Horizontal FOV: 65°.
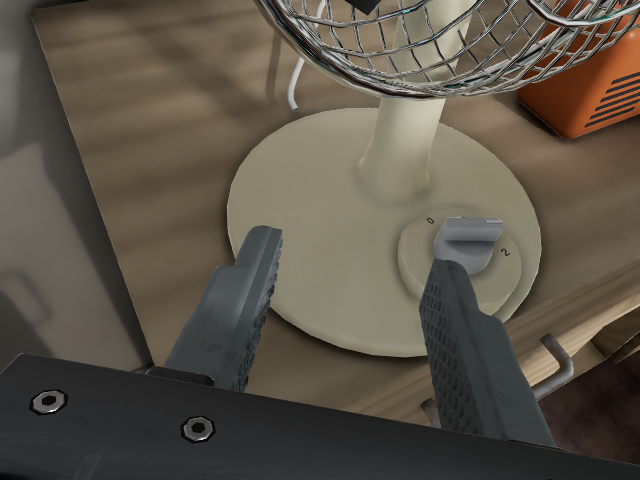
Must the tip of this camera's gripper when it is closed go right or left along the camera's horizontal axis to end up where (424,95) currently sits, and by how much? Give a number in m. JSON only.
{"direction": "right", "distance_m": 0.031}

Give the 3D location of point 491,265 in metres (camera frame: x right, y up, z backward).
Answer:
(0.097, -0.014, -0.283)

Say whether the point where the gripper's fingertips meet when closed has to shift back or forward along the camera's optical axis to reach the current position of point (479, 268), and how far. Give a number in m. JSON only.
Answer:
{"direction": "forward", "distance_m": 0.110}

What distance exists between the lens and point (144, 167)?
1.184ft

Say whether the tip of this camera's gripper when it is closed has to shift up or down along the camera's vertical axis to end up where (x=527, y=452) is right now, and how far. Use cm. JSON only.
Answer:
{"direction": "down", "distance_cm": 2.2}

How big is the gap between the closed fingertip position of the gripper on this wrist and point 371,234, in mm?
133

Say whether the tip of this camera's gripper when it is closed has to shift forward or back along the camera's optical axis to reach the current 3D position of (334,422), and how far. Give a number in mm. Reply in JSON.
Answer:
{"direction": "back", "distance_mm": 90}

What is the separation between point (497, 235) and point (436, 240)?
33mm

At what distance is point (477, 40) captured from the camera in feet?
0.468

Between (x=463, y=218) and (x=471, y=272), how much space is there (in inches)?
1.22

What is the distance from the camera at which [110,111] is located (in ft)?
1.299

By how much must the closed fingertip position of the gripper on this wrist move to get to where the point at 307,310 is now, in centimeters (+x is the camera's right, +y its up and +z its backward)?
(-1.8, -3.0, -11.6)

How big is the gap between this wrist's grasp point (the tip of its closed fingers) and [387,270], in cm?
12.7

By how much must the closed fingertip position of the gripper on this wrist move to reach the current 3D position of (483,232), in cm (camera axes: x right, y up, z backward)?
(7.6, 1.4, -10.2)

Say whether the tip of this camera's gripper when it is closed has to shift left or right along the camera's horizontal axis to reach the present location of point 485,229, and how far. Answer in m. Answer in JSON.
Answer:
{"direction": "right", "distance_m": 0.077}

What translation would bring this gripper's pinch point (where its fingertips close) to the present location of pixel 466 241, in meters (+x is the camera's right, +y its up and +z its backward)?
(0.069, 0.009, -0.108)

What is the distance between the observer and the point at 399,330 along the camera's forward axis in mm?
275

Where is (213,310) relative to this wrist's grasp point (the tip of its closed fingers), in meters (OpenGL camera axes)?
(-0.035, -0.006, 0.050)

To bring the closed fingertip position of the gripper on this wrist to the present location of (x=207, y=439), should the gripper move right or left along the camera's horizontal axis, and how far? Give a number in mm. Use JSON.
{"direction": "left", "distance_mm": 26}

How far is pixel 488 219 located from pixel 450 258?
2.9 centimetres
